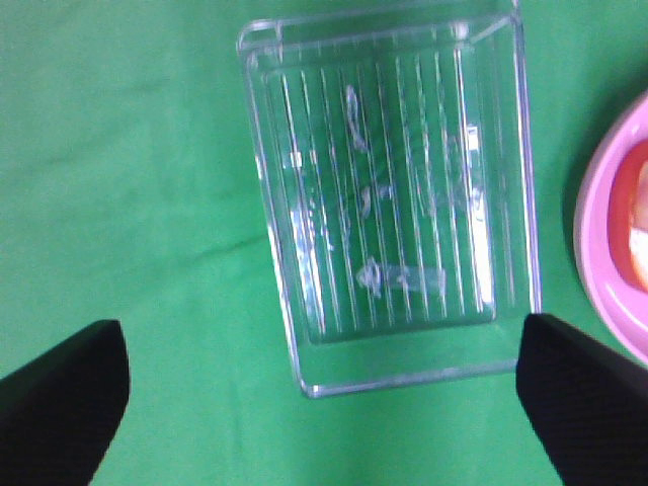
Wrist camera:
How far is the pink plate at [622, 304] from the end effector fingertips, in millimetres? ~256mm.
